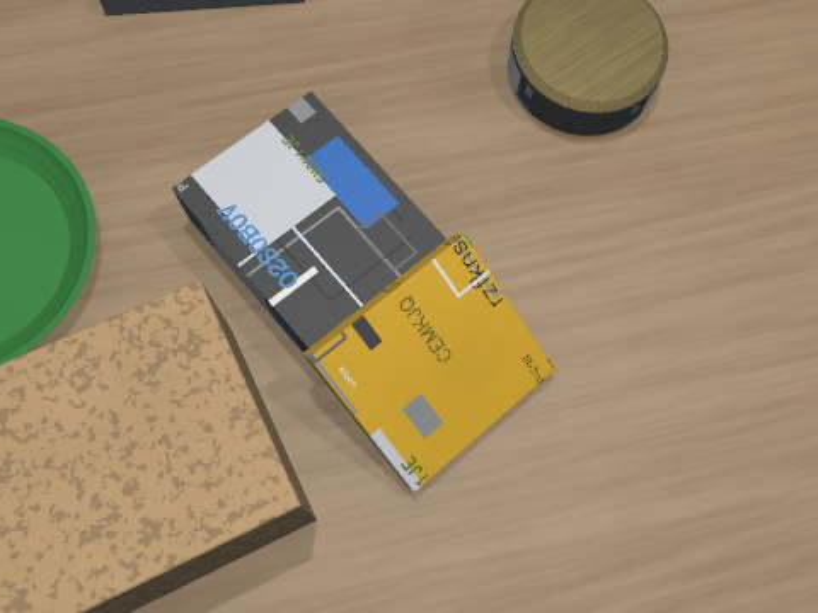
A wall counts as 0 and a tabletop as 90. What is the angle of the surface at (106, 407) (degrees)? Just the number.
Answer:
90
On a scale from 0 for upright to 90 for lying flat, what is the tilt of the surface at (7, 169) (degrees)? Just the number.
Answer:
89
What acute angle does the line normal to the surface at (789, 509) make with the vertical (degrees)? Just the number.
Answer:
0
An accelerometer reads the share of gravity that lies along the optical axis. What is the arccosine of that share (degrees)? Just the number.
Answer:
18
